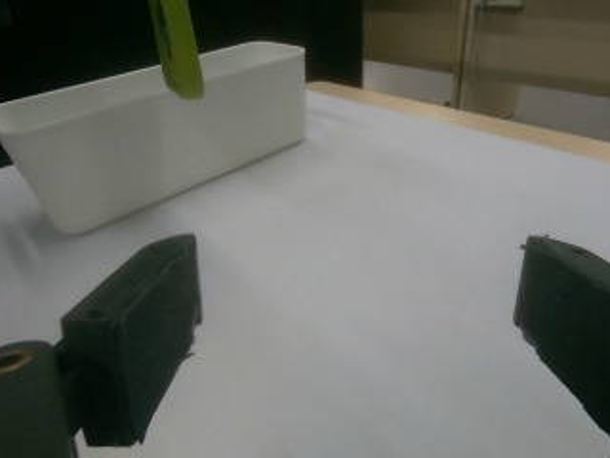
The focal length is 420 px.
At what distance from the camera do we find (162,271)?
80 mm

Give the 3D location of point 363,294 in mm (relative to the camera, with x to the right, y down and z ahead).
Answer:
(37, 41, 258)

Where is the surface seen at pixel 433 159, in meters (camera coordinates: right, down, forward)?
(0.125, -0.068, 0.398)

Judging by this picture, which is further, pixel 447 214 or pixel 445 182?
pixel 445 182

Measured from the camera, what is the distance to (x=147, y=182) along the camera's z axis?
1.169 feet

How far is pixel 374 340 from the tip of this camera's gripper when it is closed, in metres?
0.13

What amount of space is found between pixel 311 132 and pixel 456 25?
1.43 m

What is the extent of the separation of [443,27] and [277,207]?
160.4 centimetres

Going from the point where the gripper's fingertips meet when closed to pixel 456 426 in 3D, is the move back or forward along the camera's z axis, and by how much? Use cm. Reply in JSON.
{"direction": "forward", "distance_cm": 7.2}

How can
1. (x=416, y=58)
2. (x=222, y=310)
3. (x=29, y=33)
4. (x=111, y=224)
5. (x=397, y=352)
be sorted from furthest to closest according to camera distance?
(x=416, y=58), (x=29, y=33), (x=111, y=224), (x=222, y=310), (x=397, y=352)

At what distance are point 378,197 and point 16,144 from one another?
0.27m

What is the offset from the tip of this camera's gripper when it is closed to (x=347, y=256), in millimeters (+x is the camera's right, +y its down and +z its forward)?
(17, 13, 177)

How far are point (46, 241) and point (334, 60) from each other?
43.91 inches

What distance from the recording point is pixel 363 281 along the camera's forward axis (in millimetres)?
267

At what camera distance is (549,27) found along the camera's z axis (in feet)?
4.63

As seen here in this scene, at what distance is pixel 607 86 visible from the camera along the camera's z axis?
4.594 ft

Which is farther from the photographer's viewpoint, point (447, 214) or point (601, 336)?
point (447, 214)

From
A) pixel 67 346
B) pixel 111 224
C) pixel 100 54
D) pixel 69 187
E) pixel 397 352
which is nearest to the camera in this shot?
pixel 67 346

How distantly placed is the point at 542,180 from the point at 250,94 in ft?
0.89

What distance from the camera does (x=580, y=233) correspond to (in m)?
0.28

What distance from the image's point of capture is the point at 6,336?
257 millimetres

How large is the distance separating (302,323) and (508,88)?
6.778 feet

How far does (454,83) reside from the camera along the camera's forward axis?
66.27 inches

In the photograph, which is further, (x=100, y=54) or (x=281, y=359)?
(x=100, y=54)

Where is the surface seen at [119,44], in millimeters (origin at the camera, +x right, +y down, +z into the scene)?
(-368, -366, 831)

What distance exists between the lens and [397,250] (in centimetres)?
29.0

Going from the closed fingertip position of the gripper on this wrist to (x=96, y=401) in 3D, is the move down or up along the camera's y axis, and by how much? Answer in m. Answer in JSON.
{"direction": "down", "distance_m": 0.021}
